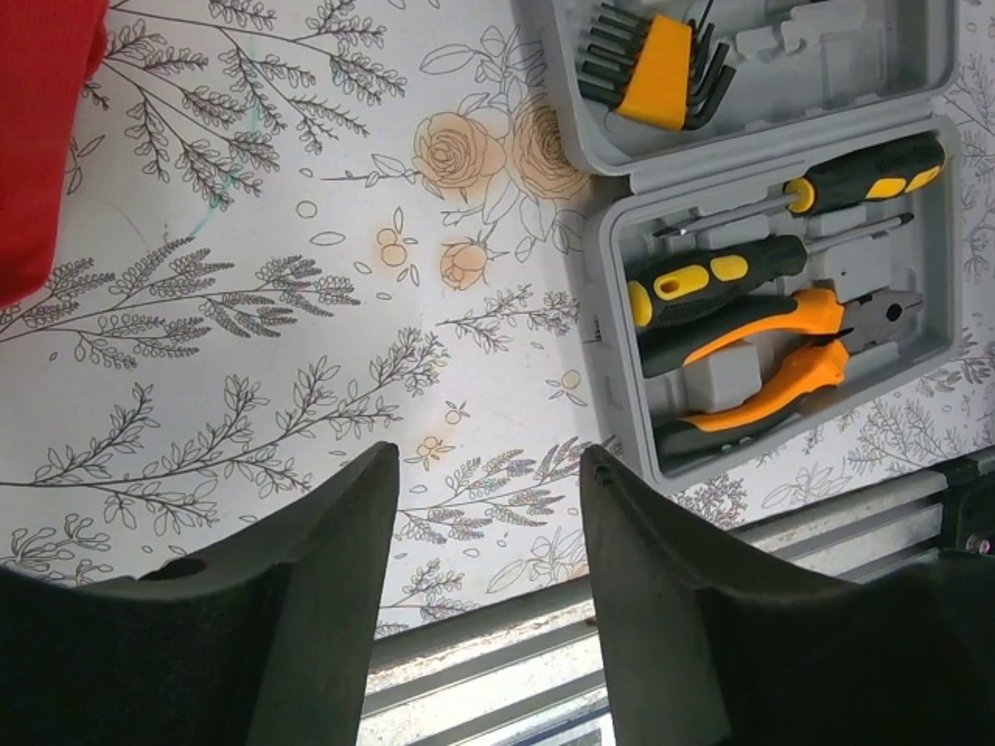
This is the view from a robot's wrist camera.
For 'the gripper does not have the hex keys at 653,72 on its ___ side' to be inaccurate in the camera view, which word goes in the blank, left or right?
right
Which of the orange-handled pliers at 809,319 or the hex keys at 653,72 does not have the other one to its left, from the camera's view?
the hex keys
